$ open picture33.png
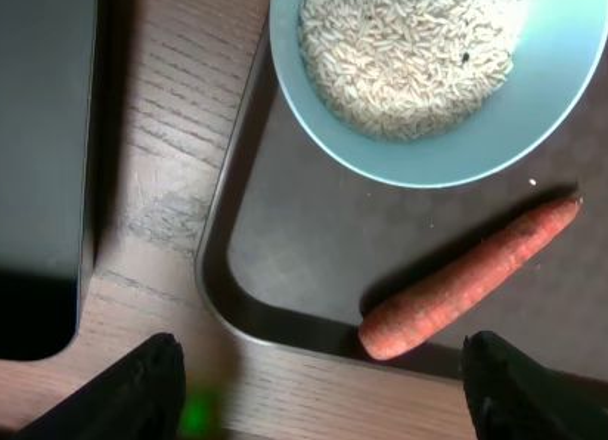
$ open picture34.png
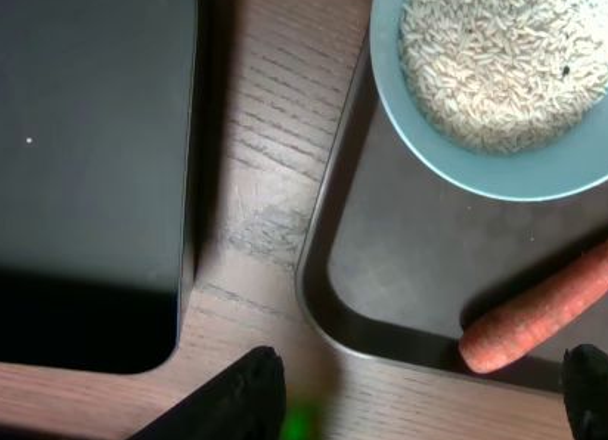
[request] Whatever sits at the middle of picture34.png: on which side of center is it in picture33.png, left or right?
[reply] Left.
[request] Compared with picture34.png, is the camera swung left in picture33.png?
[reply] No.
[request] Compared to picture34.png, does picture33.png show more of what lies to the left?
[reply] No.
